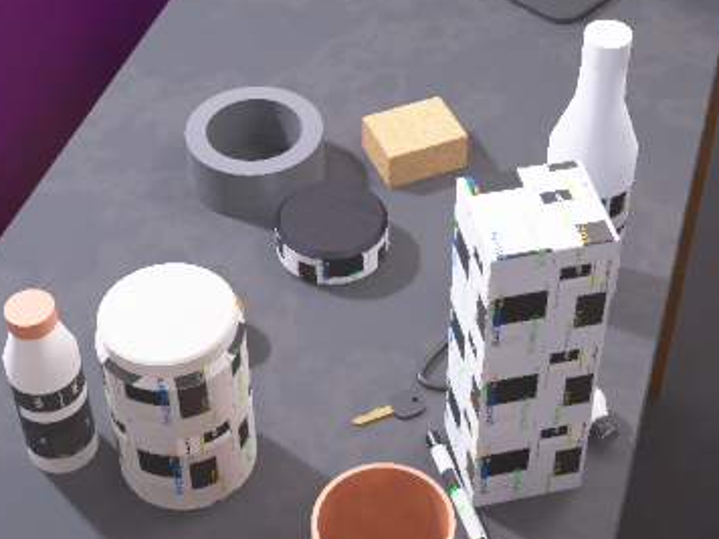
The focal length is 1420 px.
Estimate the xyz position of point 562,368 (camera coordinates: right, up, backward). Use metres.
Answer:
(0.120, -0.058, -0.839)

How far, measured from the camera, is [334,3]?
1314 millimetres

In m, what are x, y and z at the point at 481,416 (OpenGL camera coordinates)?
(0.073, -0.088, -0.855)

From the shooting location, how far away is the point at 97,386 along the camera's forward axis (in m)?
0.997

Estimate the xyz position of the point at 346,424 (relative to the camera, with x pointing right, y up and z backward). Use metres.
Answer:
(-0.009, -0.105, -0.971)

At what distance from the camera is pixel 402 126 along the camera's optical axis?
1.138m

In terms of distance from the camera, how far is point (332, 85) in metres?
1.228

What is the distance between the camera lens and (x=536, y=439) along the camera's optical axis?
88.3 cm

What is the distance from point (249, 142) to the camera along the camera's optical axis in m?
1.173

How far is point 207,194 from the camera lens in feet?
3.645

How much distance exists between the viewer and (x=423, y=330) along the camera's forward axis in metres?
1.030

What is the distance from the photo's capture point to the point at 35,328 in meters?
0.857
